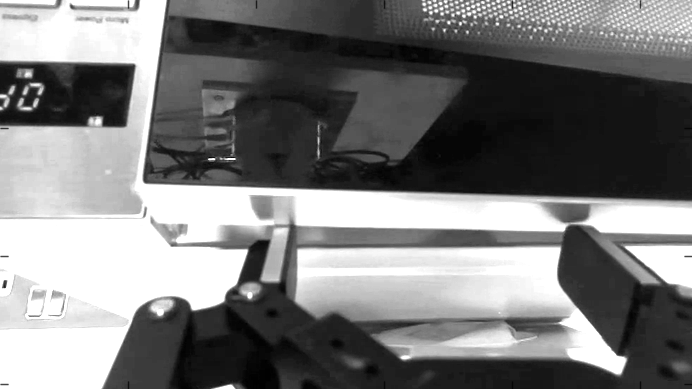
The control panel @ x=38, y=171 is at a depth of 14.6 centimetres.
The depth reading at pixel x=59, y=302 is 43.0 centimetres.
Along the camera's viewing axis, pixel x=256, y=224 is 15.5 centimetres out.
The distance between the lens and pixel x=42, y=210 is 14.3 centimetres.
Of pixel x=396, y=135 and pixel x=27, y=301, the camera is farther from pixel x=27, y=301.
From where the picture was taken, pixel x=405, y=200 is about 14.4 centimetres away.
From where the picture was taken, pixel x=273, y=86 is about 15.4 centimetres away.
